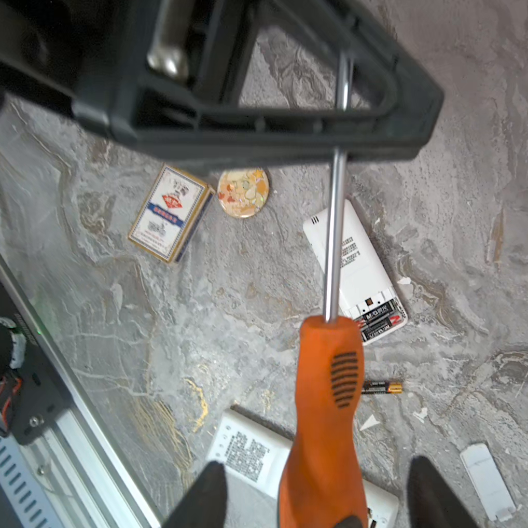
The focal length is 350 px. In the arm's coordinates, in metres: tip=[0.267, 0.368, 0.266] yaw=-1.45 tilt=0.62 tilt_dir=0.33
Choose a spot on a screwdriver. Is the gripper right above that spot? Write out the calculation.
Screwdriver: at (320, 497)
Spot straight below the gripper: (315, 462)
Gap right in the image: about 0.001 m
Gap up in the image: about -0.009 m
Image right, in the arm's axes = (cos(yaw), sin(yaw)) = (cos(-1.45), sin(-1.45)) = (0.121, -0.993)
Image up, in the arm's axes = (-sin(yaw), cos(yaw)) = (0.993, 0.121)
Move = gap right * image right + gap up * image up = 0.001 * (0.121, -0.993) + (-0.009) * (0.993, 0.121) = (-0.009, -0.002) m
Target = tip + move = (0.267, 0.368) + (-0.009, -0.002) = (0.258, 0.366) m
Length of the move = sqrt((-0.009)^2 + (-0.002)^2) = 0.009 m
Lined up (within 0.02 m)? 0.009 < 0.02, so yes
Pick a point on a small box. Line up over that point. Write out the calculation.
Small box: at (175, 205)
Spot straight below the gripper: (315, 462)
Gap right in the image: about -0.175 m
Gap up in the image: about 0.161 m
Image right, in the arm's axes = (cos(yaw), sin(yaw)) = (cos(-1.45), sin(-1.45)) = (0.121, -0.993)
Image up, in the arm's axes = (-sin(yaw), cos(yaw)) = (0.993, 0.121)
Move = gap right * image right + gap up * image up = -0.175 * (0.121, -0.993) + 0.161 * (0.993, 0.121) = (0.139, 0.193) m
Target = tip + move = (0.267, 0.368) + (0.139, 0.193) = (0.406, 0.561) m
Length of the move = sqrt(0.139^2 + 0.193^2) = 0.238 m
Lined up before the move (within 0.02 m)? 0.238 >= 0.02, so no
